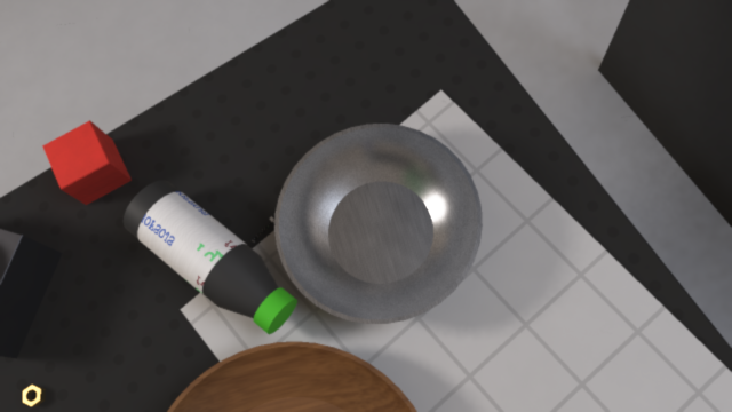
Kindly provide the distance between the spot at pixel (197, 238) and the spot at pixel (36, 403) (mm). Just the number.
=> 168
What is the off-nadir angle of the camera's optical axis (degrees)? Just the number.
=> 18
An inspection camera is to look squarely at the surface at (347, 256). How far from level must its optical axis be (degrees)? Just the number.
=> 90
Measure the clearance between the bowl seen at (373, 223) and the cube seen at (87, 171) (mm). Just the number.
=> 129
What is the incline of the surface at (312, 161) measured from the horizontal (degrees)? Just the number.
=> 59
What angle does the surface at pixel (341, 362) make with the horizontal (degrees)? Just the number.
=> 41
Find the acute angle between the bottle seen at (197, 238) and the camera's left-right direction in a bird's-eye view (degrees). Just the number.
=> 39
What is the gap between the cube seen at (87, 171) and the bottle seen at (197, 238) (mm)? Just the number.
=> 38
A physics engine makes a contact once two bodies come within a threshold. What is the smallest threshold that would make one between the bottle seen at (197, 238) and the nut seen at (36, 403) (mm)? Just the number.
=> 125
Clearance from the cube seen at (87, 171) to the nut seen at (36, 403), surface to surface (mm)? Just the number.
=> 137
